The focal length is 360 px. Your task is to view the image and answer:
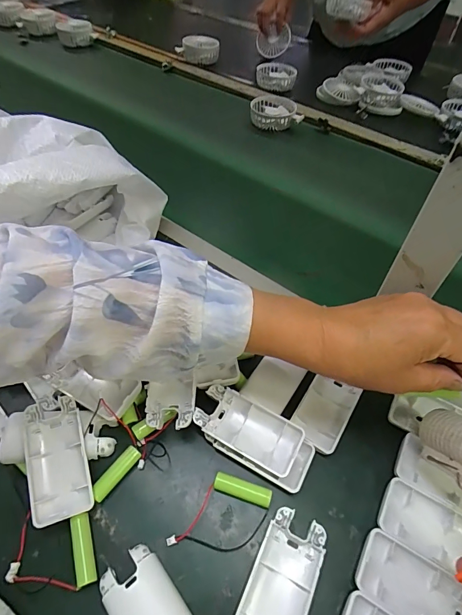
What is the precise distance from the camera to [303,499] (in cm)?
31.1

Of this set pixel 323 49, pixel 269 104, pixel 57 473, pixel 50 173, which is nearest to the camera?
pixel 57 473

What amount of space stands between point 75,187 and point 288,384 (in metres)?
0.29

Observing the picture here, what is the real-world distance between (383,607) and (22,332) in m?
0.31

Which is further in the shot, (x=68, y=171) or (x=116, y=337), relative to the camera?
(x=68, y=171)

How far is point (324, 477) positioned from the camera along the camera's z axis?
318 mm

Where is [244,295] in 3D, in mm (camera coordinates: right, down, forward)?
(10, -8, 259)

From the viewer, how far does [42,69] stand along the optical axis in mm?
812

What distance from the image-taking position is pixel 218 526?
0.30 m

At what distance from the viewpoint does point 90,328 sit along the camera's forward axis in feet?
0.74

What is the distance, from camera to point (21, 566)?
277mm

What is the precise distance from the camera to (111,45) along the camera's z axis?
2.904 feet

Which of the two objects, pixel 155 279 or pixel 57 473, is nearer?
pixel 155 279

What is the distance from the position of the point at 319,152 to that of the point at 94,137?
0.43m

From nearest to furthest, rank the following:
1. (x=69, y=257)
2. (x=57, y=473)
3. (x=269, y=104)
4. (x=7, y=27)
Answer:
(x=69, y=257)
(x=57, y=473)
(x=269, y=104)
(x=7, y=27)

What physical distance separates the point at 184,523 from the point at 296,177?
0.56 meters

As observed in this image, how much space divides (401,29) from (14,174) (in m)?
1.04

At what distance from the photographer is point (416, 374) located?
0.25 m

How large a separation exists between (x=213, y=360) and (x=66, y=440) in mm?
156

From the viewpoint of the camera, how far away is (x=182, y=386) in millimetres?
346

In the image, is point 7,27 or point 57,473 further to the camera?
point 7,27

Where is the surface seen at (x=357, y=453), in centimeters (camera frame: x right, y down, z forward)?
(11.6, 13.5, 33.0)

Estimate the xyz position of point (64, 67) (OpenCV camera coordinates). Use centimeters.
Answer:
(-38.5, -55.4, 82.7)
